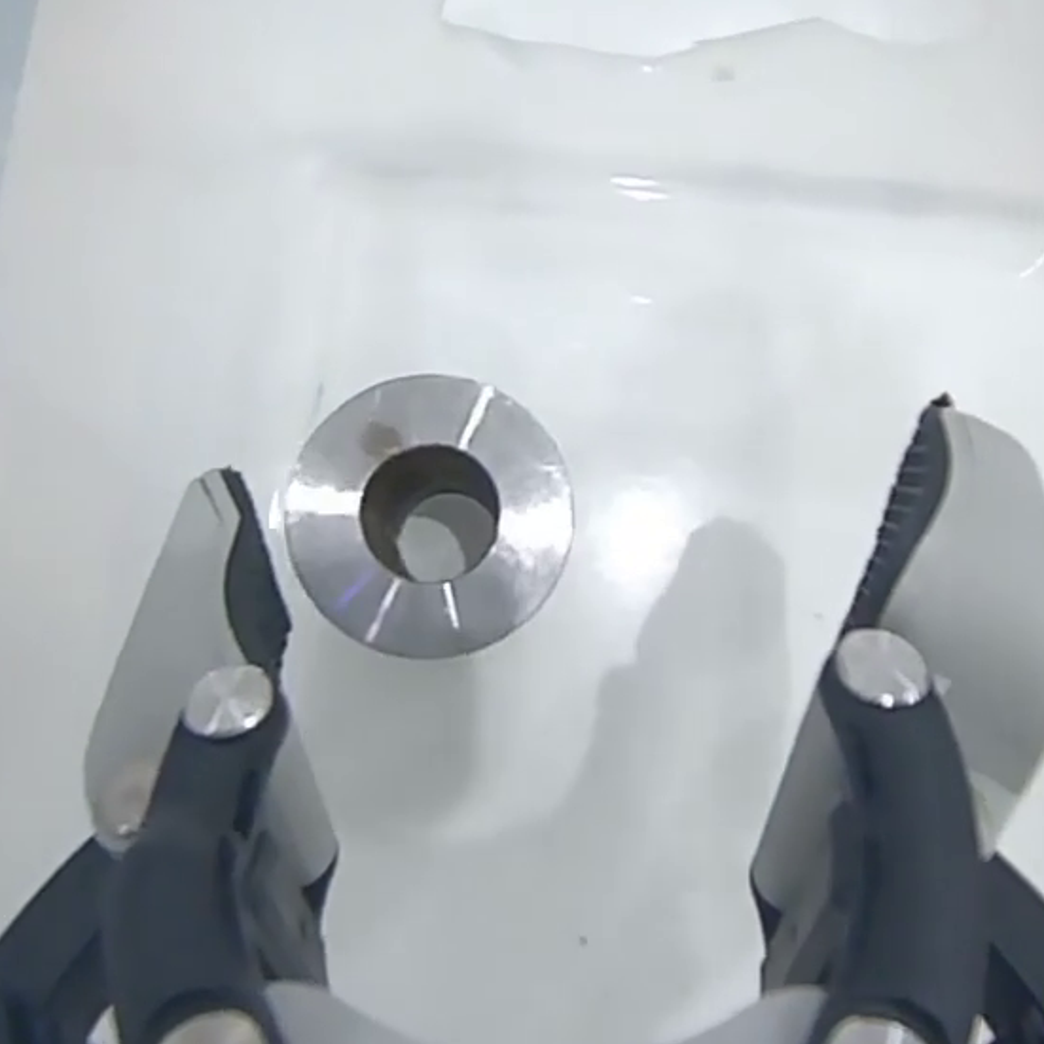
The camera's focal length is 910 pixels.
[request] Let me know whether the silver metal cylinder at x=429, y=508 exceeds 2 inches in width. Yes or no?
[reply] no
[request] How far is the silver metal cylinder at x=429, y=508 from where the picture was taken?
[reply] I'd say 5.0 inches.
